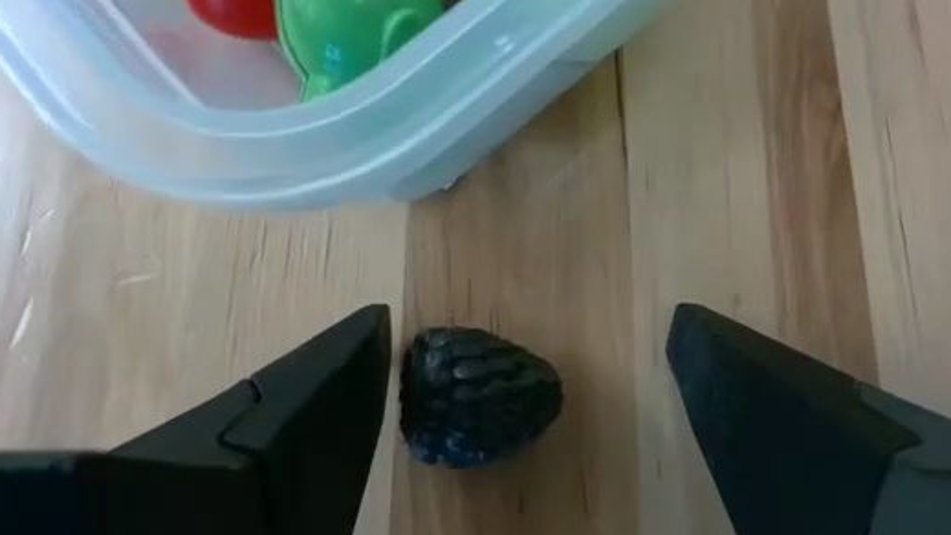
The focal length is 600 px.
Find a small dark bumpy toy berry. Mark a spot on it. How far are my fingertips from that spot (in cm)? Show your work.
Where the fingertips would meet: pixel (547, 336), depth ≈ 11.0 cm
Small dark bumpy toy berry: pixel (480, 389), depth ≈ 9.1 cm
Ahead = object depth − fingertip depth = 9.1 − 11.0 = -1.9 cm
Right of the fingertips ≈ -1.2 cm
Down from the fingertips ≈ 0.5 cm
Distance = √(ahead² + right² + down²) = √((-1.9)² + (-1.2)² + 0.5²) = 2.3 cm
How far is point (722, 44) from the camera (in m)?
0.124
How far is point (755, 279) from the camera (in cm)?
11.1
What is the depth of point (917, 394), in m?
0.105
